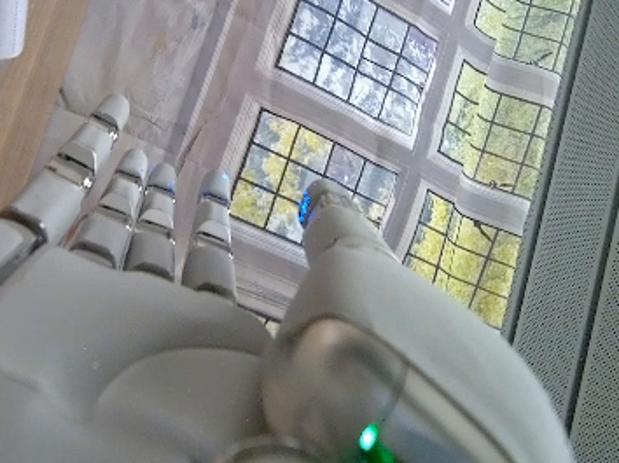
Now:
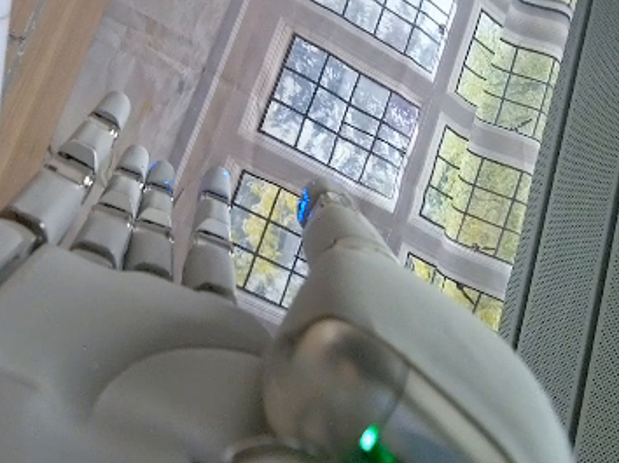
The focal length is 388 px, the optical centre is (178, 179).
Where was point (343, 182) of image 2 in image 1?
[363, 119]
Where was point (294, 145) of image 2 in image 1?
[313, 81]
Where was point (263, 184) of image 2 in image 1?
[281, 121]
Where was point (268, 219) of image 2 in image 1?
[288, 158]
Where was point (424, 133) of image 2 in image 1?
[441, 68]
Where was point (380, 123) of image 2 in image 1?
[398, 57]
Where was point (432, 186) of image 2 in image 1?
[450, 121]
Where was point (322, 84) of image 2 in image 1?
[340, 17]
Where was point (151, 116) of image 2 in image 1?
[164, 54]
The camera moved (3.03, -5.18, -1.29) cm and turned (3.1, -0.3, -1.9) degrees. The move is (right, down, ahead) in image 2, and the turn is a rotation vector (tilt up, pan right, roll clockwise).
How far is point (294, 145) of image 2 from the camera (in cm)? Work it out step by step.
Same point in image 1: (313, 81)
Lens distortion: small, but non-square pixels can throw off triangulation
Depth by eye ≈ 64.0 cm
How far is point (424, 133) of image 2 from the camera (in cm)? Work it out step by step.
Same point in image 1: (441, 68)
Lens distortion: small, but non-square pixels can throw off triangulation
Depth by eye ≈ 69.7 cm
